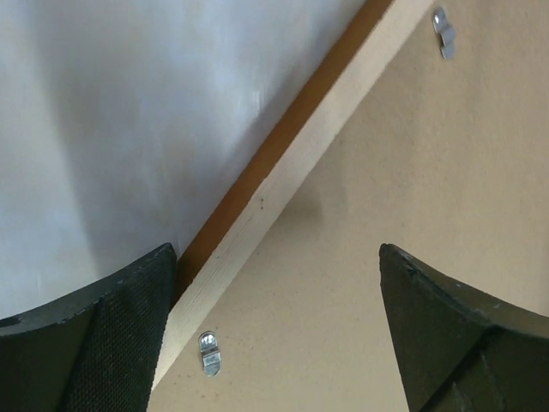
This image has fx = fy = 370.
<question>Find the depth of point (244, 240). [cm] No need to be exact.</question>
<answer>15</answer>
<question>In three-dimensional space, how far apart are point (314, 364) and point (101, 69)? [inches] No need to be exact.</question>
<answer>7</answer>
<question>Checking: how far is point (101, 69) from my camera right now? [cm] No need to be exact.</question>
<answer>12</answer>
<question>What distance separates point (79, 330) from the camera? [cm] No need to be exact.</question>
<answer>8</answer>
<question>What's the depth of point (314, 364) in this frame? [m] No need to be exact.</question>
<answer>0.21</answer>
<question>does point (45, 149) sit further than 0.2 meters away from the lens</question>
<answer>No</answer>
